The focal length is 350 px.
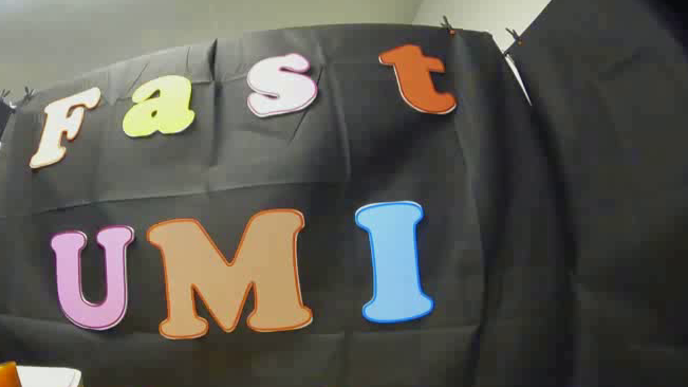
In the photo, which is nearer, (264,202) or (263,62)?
(264,202)

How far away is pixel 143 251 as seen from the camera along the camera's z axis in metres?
0.623

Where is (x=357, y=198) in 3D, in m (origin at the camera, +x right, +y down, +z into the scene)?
(0.028, 0.009, 0.694)

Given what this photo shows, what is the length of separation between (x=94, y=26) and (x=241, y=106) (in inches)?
51.44

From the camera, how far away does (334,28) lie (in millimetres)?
935

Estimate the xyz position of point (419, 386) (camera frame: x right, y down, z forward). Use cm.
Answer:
(17.7, 40.4, 58.1)

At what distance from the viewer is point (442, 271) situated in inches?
25.86

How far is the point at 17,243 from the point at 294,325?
75.0 centimetres

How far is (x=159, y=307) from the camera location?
587 millimetres

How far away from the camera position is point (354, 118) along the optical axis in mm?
767

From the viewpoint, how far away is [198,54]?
87.3 cm

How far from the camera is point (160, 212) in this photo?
2.154 feet

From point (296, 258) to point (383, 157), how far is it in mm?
299

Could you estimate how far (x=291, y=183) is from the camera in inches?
27.07

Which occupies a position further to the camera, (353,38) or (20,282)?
(353,38)

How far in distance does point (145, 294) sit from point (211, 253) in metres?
0.178

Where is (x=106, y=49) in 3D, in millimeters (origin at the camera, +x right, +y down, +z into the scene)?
(-1013, -884, 1274)

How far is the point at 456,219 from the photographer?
69.6 cm

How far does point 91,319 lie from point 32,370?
288mm

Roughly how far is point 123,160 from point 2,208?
0.422 meters

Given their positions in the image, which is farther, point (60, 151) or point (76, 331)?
point (60, 151)
